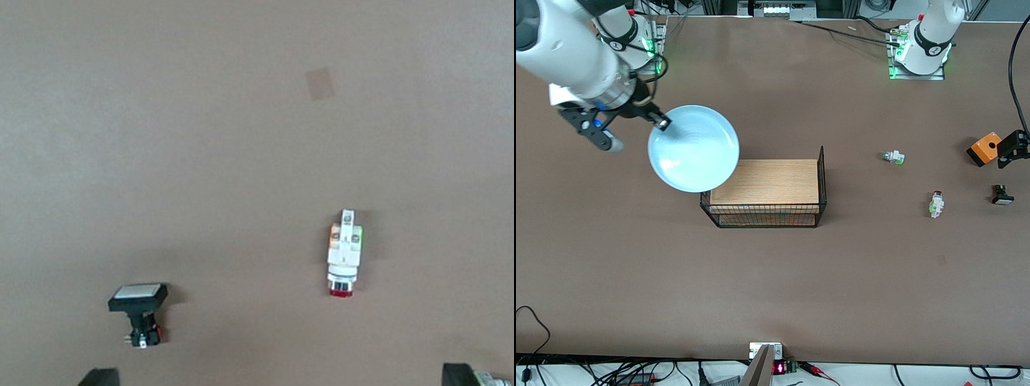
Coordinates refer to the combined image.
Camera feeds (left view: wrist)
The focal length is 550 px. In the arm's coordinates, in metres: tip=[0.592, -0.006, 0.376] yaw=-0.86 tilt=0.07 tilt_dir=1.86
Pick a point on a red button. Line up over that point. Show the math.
Red button: pixel (343, 256)
Going straight down, the gripper lands at: (334, 212)
Offset right in the image: about 0.009 m
Offset up in the image: about -0.037 m
Image right, in the arm's axes = (cos(yaw), sin(yaw)) = (cos(-0.86), sin(-0.86)) = (0.652, -0.758)
Image up, in the arm's axes = (-sin(yaw), cos(yaw)) = (0.758, 0.652)
Move = offset right * image right + offset up * image up = 0.009 * (0.652, -0.758) + (-0.037) * (0.758, 0.652) = (-0.022, -0.031) m
Goal = tip + move = (0.592, -0.006) + (-0.022, -0.031) = (0.570, -0.037) m
Distance to move = sqrt((-0.022)^2 + (-0.031)^2) = 0.038 m
Lined up to begin with (within 0.02 m)? 0.038 >= 0.02, so no
